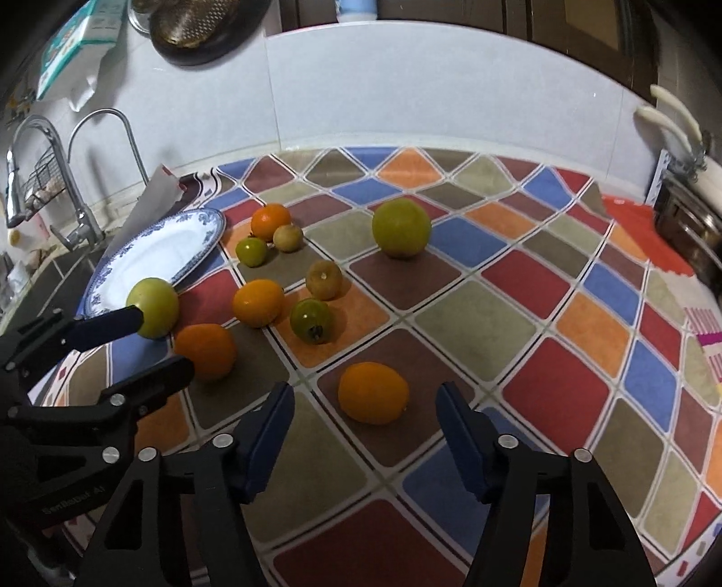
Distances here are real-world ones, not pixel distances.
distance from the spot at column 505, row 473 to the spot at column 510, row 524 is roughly 2.0 centimetres
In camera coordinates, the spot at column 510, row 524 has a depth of 4.2 centimetres.
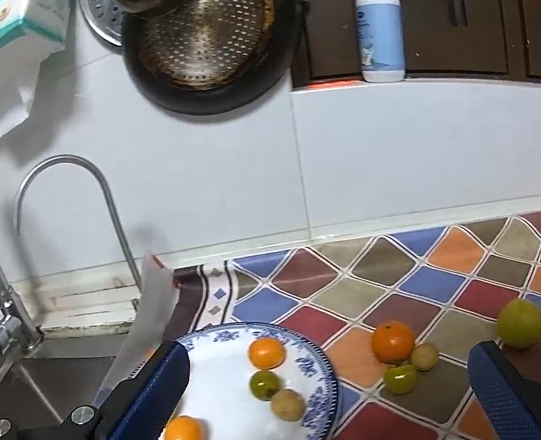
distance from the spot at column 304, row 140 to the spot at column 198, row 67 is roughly 16.5 centimetres
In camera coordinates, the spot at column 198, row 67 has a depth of 36.5 centimetres.
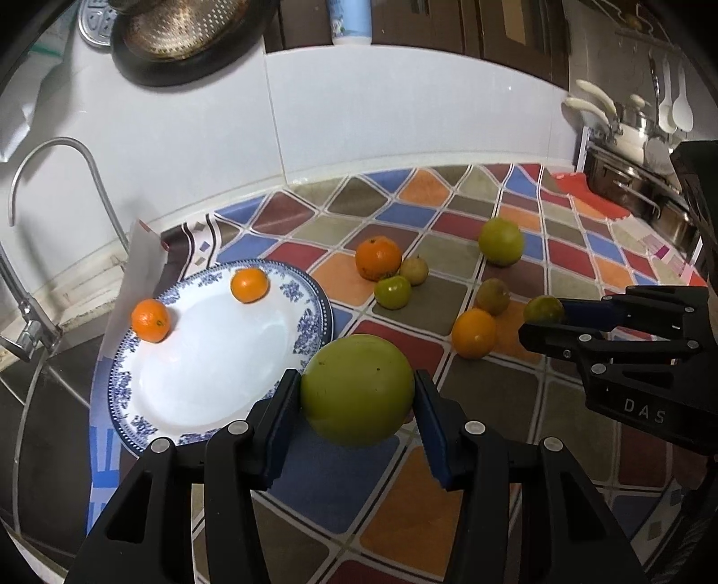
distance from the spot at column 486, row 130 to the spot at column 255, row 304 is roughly 49.2 centimetres
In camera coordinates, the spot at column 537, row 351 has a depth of 13.7 centimetres.
